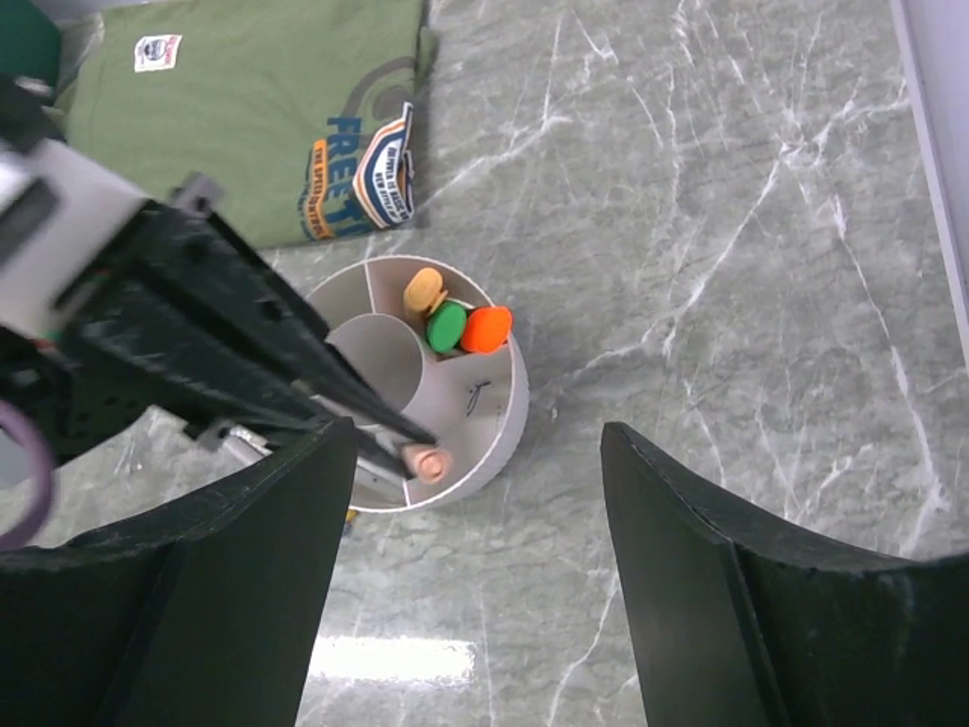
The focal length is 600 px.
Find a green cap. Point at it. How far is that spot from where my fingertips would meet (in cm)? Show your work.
Where the fingertips would meet: at (474, 434), depth ≈ 14.9 cm
Green cap: at (445, 326), depth ≈ 30.9 cm
Ahead = object depth - fingertip depth = 30.9 - 14.9 = 16.0 cm
Right of the fingertips ≈ -2.0 cm
Down from the fingertips ≈ -3.6 cm
Straight-line distance = √(ahead² + right² + down²) = √(16.0² + (-2.0)² + (-3.6)²) = 16.5 cm
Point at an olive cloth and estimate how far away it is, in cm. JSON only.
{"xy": [280, 99], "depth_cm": 49.2}
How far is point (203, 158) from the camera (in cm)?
50.1
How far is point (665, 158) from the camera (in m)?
0.44
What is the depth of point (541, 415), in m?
0.41
